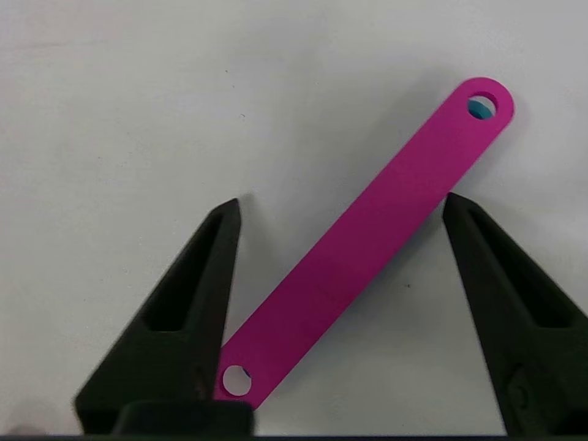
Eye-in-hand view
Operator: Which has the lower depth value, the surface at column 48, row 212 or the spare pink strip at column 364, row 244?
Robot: The spare pink strip at column 364, row 244.
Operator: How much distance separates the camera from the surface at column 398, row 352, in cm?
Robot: 12.5 cm.
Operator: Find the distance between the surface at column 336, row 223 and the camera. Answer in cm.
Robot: 12.2 cm.
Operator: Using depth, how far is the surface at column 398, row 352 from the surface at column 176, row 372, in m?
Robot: 0.076 m.
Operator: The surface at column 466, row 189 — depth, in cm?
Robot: 13.1 cm.
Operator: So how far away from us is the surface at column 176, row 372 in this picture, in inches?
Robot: 3.0 in.
